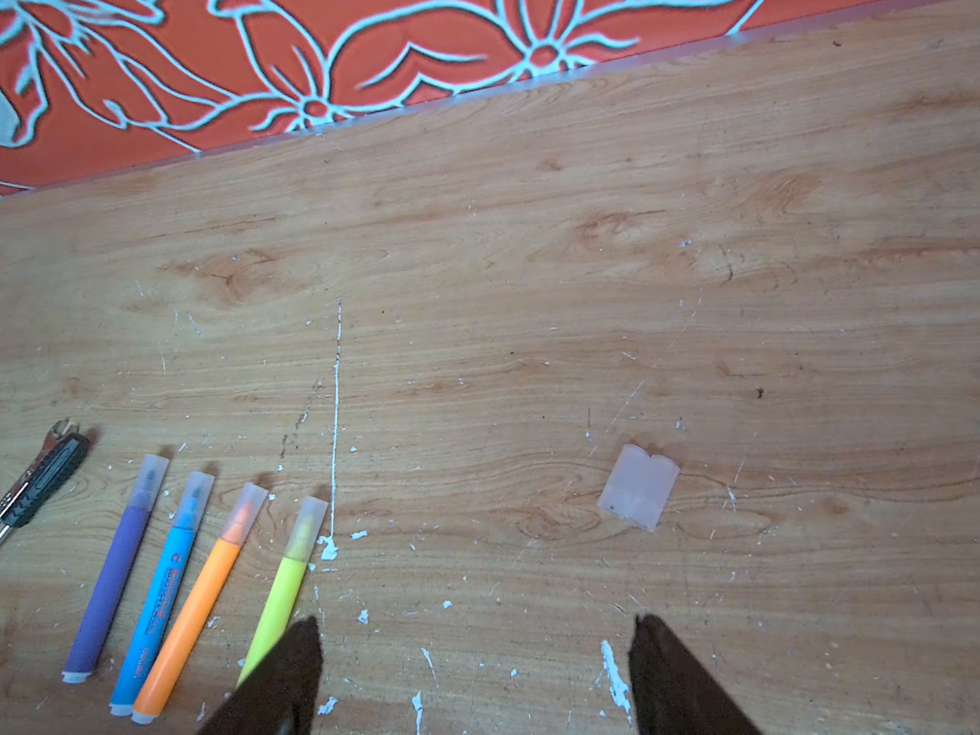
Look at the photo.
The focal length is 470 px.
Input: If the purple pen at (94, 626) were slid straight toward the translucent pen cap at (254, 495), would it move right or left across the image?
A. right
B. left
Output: A. right
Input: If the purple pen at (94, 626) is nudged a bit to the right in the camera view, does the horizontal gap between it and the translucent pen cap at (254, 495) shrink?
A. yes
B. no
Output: A. yes
